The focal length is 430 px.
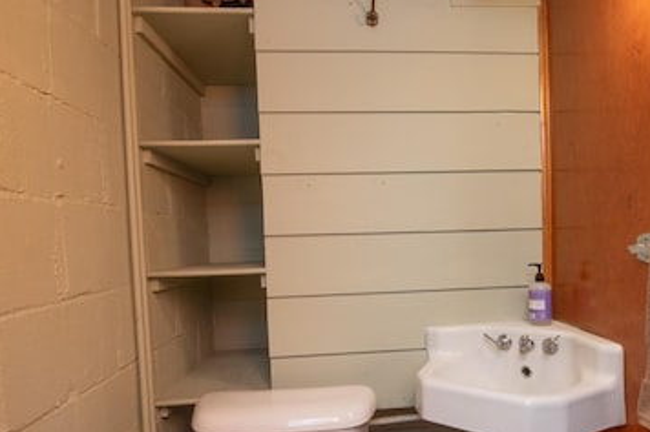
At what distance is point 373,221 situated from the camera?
1433mm

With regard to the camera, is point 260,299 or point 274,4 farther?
point 260,299

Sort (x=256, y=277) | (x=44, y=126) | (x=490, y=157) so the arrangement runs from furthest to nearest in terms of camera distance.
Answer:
(x=256, y=277)
(x=490, y=157)
(x=44, y=126)

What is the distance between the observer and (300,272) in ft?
4.74

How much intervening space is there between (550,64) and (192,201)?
4.71 ft

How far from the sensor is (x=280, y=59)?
1481 mm

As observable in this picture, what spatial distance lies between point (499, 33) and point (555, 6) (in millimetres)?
190

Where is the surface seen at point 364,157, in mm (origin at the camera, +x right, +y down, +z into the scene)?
(146, -184, 1446)

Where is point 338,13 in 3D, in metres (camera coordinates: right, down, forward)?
(0.07, -0.64, 1.48)

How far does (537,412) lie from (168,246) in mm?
1261

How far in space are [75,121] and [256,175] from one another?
87 cm

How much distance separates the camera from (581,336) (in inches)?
43.1

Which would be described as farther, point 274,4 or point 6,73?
point 274,4

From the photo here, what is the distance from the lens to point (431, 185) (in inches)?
56.1

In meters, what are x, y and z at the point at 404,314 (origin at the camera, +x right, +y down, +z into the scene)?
(0.28, 0.34, 1.42)

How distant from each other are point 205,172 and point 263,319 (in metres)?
0.67

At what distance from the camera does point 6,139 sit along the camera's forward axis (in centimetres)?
92

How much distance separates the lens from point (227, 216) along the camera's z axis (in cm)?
203

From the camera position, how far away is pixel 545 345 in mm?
1165

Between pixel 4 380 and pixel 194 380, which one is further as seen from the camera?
pixel 194 380

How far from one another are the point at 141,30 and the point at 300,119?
532 mm

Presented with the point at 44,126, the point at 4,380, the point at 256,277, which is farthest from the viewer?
the point at 256,277

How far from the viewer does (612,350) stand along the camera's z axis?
957mm
